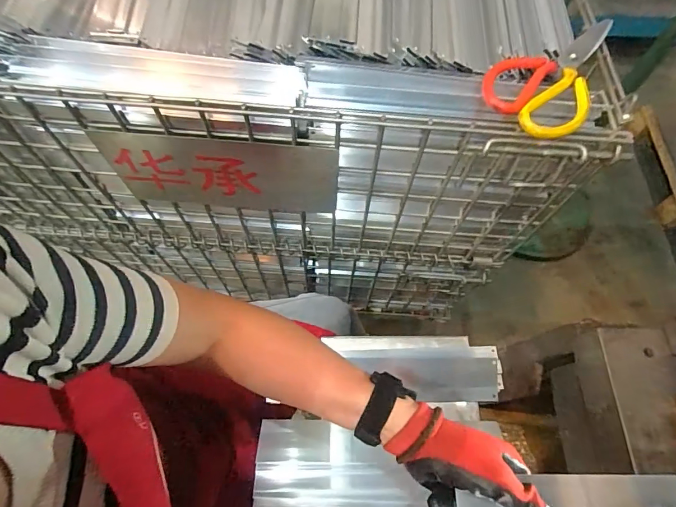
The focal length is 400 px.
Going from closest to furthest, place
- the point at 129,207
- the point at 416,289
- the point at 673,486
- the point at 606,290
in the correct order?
the point at 673,486 < the point at 129,207 < the point at 416,289 < the point at 606,290

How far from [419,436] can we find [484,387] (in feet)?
0.89

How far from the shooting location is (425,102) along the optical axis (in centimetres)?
45.1

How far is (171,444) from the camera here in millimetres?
471

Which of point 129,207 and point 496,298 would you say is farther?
point 496,298

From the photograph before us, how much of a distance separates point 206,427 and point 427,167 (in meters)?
0.43

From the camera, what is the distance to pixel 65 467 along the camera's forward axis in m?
0.23

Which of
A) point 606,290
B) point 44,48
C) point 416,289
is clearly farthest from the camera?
point 606,290

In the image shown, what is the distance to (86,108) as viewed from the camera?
45.5cm

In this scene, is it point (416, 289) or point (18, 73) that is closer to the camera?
point (18, 73)

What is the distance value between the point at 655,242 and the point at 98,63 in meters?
1.51

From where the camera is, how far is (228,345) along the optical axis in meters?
0.36

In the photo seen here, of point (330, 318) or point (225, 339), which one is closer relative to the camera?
point (225, 339)

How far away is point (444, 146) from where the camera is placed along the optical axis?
1.559ft

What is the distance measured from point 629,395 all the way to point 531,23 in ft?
2.18

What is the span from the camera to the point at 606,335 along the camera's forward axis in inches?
18.28

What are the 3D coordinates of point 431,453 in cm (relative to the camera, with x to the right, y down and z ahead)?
(7.7, 16.5, 33.1)

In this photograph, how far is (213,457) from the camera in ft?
1.64

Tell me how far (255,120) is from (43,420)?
349 mm

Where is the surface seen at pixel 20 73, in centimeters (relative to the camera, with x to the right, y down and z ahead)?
(-37.2, -21.0, 47.0)

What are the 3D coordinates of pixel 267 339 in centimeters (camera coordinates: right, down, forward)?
(-6.4, 7.7, 36.1)

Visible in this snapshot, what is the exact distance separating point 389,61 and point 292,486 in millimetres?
532

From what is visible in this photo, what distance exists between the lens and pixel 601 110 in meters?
0.43
